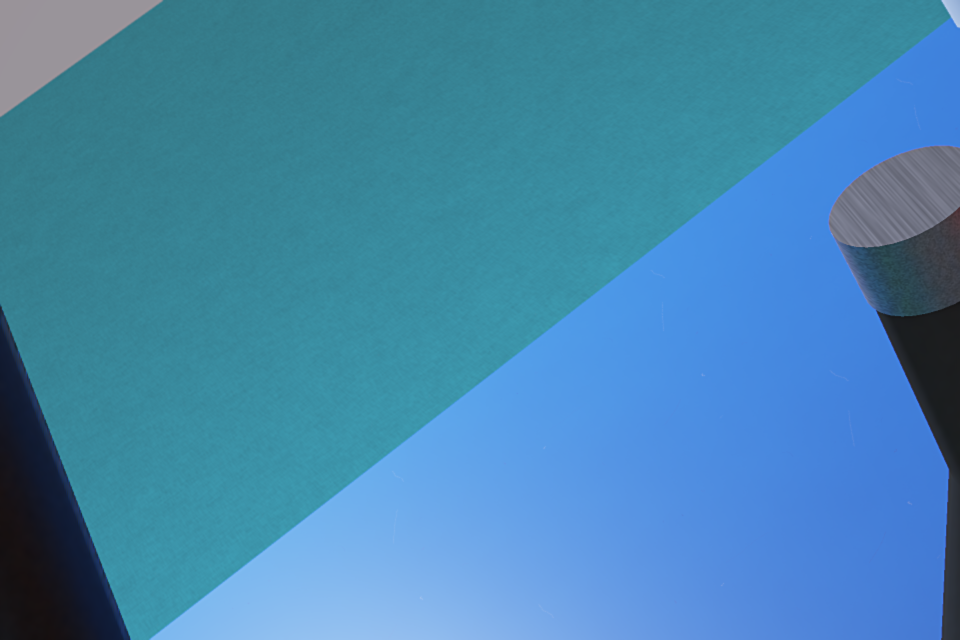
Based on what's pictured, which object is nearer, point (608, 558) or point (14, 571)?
point (14, 571)

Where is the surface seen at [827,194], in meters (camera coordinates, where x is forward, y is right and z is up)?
(1.042, 0.160, 0.058)

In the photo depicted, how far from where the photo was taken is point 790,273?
1.005 metres

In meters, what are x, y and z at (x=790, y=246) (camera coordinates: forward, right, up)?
(1.023, 0.140, 0.033)

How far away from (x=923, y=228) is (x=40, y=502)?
0.185m

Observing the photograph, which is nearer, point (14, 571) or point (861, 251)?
point (861, 251)

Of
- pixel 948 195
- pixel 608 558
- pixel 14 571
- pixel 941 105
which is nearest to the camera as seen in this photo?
pixel 948 195

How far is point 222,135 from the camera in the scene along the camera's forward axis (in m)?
4.069

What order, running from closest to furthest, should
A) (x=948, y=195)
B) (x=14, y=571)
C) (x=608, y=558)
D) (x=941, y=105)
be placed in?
(x=948, y=195), (x=14, y=571), (x=608, y=558), (x=941, y=105)

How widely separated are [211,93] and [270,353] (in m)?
1.082

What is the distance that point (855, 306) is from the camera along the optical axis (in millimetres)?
960

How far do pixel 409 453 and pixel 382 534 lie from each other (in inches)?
2.16

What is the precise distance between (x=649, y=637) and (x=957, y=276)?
0.458 meters

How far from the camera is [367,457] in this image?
2945 mm

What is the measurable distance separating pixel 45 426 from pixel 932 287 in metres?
0.187

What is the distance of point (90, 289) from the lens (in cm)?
382.0

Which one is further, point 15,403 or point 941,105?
point 941,105

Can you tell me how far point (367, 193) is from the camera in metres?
3.576

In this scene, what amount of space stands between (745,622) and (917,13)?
7.977ft

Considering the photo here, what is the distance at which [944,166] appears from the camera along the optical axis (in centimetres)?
42.5

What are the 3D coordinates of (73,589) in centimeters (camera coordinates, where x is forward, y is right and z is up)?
(46.7, -8.4, -5.6)

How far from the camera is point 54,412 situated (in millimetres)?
3514

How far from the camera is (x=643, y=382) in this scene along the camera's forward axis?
995 millimetres
